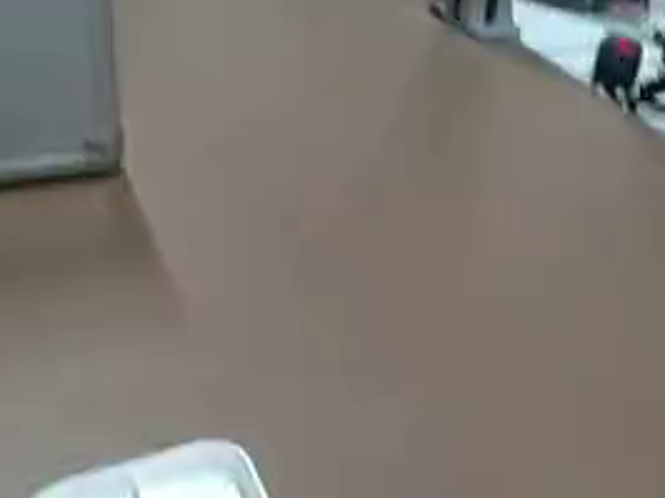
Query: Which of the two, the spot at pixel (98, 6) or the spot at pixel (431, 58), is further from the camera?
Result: spot at pixel (431, 58)
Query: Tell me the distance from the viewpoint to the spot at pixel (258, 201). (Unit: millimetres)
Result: 531
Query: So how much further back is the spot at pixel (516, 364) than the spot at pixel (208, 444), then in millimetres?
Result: 91
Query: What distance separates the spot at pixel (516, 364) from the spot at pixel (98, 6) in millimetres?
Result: 270
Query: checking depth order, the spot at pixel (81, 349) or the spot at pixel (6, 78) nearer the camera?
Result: spot at pixel (81, 349)
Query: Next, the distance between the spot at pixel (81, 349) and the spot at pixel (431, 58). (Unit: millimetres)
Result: 422
